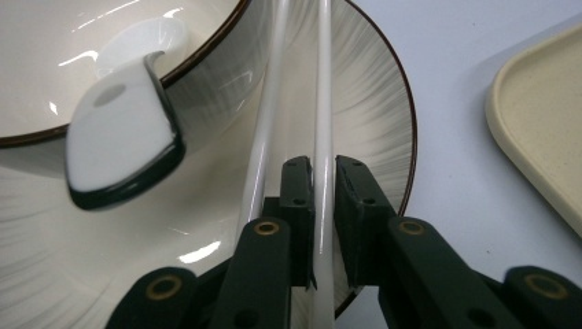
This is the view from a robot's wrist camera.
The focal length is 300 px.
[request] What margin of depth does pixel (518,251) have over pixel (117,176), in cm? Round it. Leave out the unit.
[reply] 7
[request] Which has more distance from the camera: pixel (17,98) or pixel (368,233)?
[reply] pixel (17,98)
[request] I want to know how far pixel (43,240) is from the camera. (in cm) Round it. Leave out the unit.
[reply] 12
